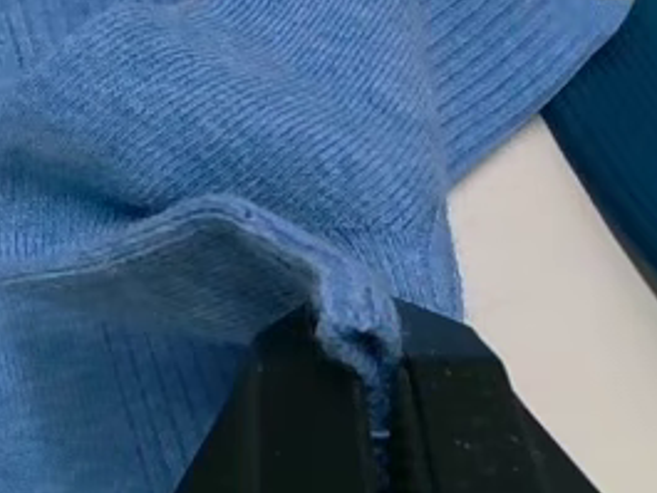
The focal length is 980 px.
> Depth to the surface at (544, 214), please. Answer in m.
0.191 meters
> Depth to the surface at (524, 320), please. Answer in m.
0.178 meters
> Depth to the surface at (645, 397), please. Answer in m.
0.179 meters
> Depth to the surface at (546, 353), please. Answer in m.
0.176 meters
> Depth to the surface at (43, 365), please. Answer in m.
0.134 meters
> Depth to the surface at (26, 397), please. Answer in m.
0.133 meters
